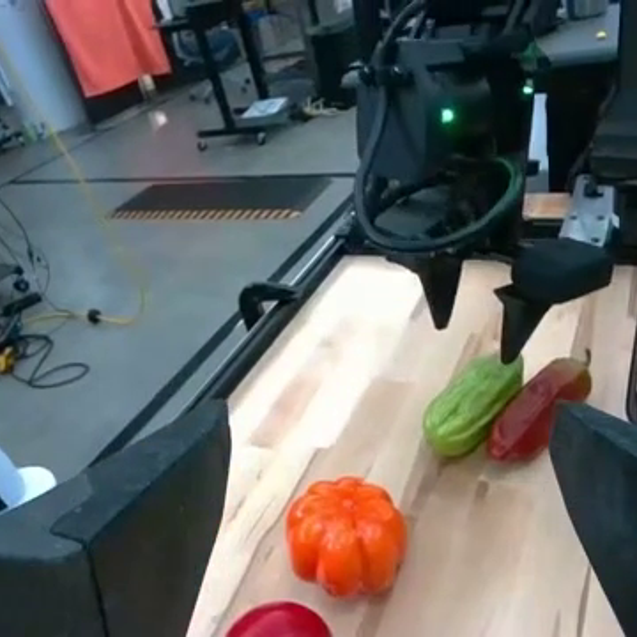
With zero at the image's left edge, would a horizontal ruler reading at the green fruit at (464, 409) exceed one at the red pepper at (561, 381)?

no

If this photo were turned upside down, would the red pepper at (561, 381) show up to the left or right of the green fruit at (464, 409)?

left

